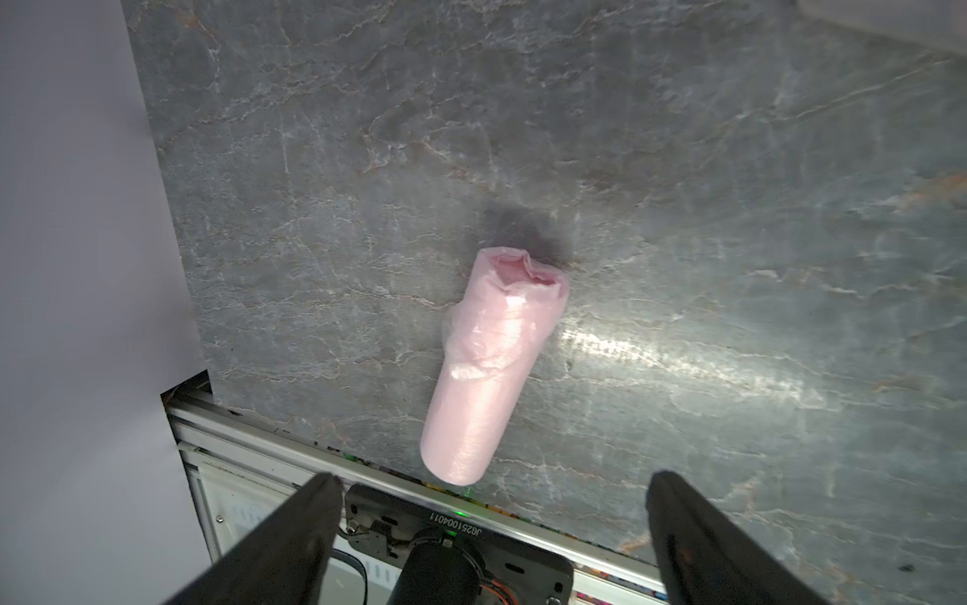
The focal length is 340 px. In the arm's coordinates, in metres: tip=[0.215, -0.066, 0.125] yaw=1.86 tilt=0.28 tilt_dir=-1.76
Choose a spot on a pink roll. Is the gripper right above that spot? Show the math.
Pink roll: pixel (508, 311)
Spot straight below the gripper: (524, 355)
Error right in the picture: about -0.007 m
Error up in the picture: about 0.024 m
Picture right, in the arm's axes = (cos(yaw), sin(yaw)) = (cos(1.86), sin(1.86)) = (-0.285, 0.958)
Picture up, in the arm's axes = (-sin(yaw), cos(yaw)) = (-0.958, -0.285)
Move = error right * picture right + error up * picture up = -0.007 * (-0.285, 0.958) + 0.024 * (-0.958, -0.285) = (-0.021, -0.014) m
Goal = tip + move = (0.215, -0.066) + (-0.021, -0.014) = (0.194, -0.080) m
Distance to move = sqrt((-0.021)^2 + (-0.014)^2) = 0.025 m
Lined up (within 0.02 m)? 0.025 >= 0.02, so no
